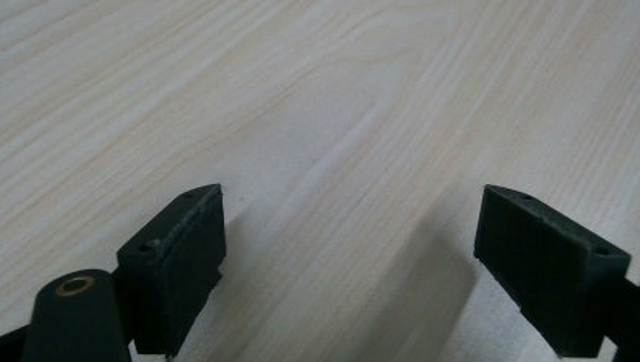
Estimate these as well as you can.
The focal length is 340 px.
farther of the spot at pixel (217, 200) and the spot at pixel (377, 113) = The spot at pixel (377, 113)
nearer to lens (the spot at pixel (481, 277) / the spot at pixel (303, 51)) = The spot at pixel (481, 277)
the spot at pixel (112, 157) camera distance = 12 cm
the spot at pixel (529, 345) or the spot at pixel (500, 99) in front = The spot at pixel (529, 345)
straight-line distance the spot at pixel (500, 99) to the spot at pixel (377, 113) = 5 cm
true distance the spot at pixel (217, 200) to the spot at pixel (303, 51) = 8 cm
point-to-point distance the spot at pixel (481, 277)–the spot at pixel (529, 345) = 2 cm
